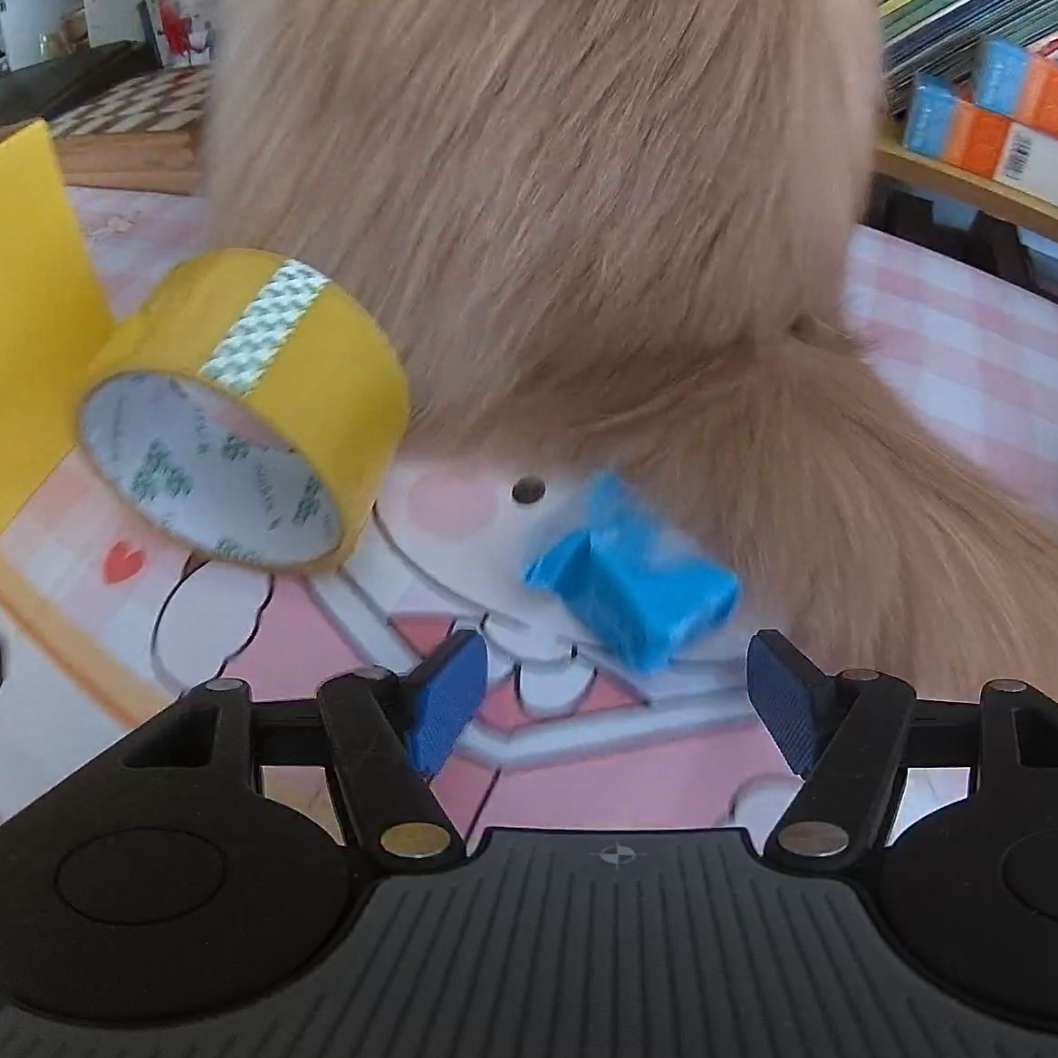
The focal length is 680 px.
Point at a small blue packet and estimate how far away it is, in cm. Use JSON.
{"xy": [633, 582], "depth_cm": 15.3}
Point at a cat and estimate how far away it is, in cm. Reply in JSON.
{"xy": [530, 151], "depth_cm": 14.5}
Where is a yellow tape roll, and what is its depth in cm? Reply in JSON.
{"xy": [248, 406], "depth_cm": 12.1}
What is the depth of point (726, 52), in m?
0.13
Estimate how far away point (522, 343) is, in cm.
18.1
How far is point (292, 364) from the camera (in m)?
0.13
